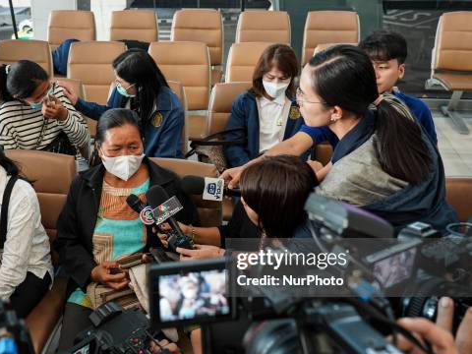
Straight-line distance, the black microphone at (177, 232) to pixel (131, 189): 0.9 feet.
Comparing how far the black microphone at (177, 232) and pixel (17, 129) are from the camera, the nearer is the black microphone at (177, 232).
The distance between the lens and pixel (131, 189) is 6.8 feet.
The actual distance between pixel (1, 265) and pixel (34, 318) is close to 0.6 feet.
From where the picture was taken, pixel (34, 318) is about 6.6 feet away.
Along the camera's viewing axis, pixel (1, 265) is 6.5 feet out.
